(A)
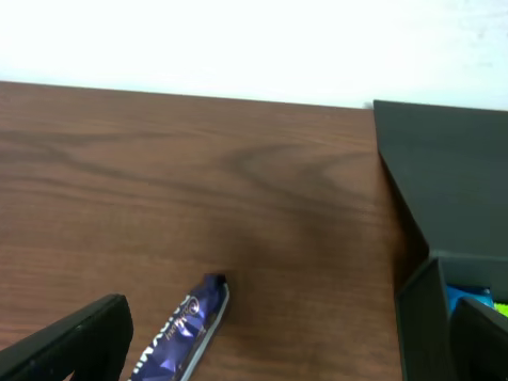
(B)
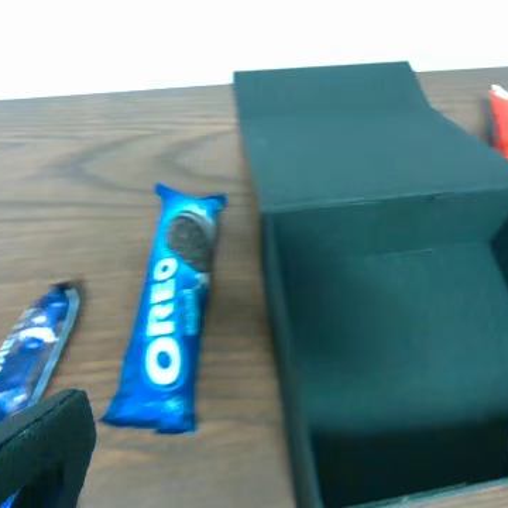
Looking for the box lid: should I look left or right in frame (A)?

right

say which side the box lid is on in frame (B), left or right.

right

